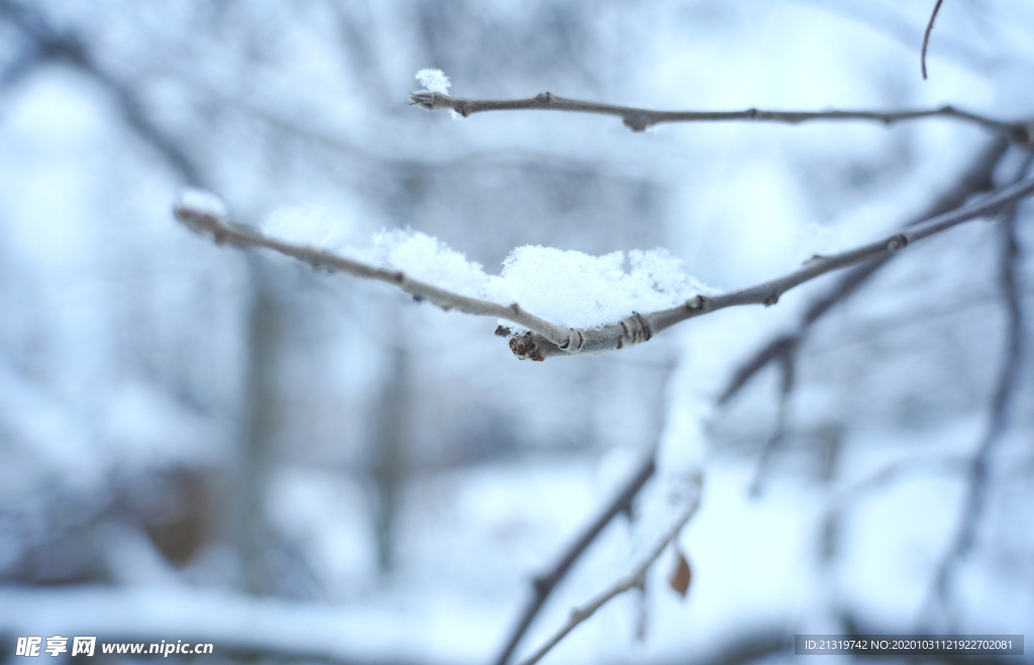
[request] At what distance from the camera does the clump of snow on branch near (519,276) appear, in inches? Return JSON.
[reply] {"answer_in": 5.9}
